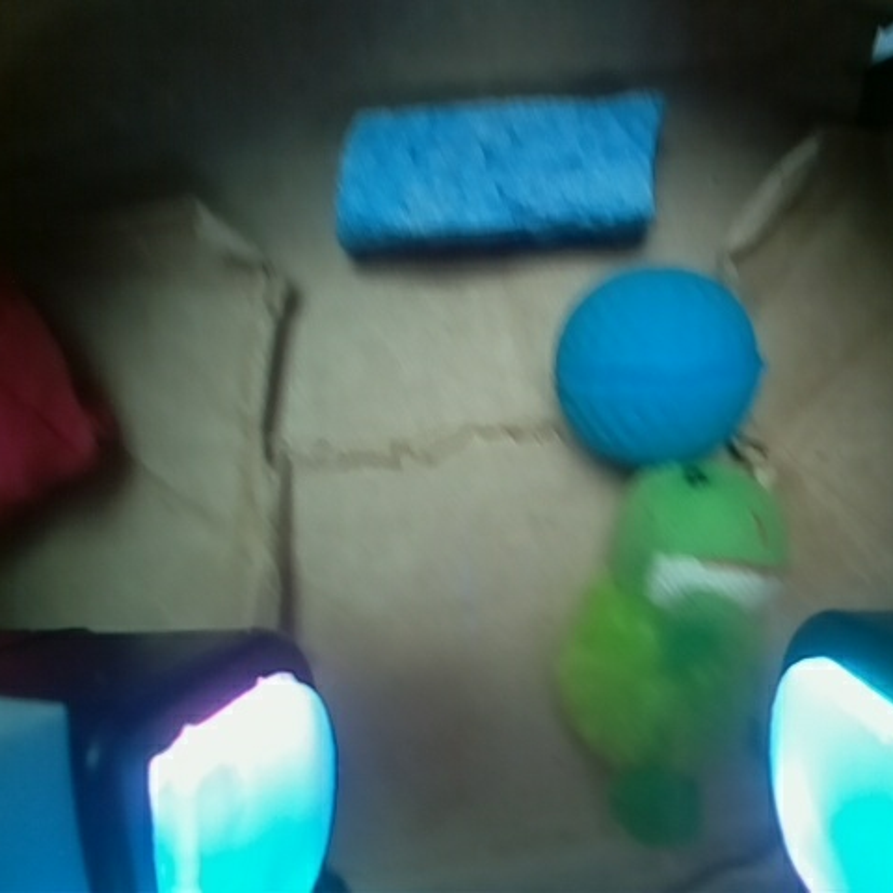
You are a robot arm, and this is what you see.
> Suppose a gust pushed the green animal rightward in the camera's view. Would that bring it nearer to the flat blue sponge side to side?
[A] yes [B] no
[B] no
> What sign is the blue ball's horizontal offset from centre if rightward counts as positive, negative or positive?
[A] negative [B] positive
[B] positive
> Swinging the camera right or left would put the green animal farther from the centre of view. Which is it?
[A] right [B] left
[B] left
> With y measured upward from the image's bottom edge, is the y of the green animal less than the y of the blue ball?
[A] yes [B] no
[A] yes
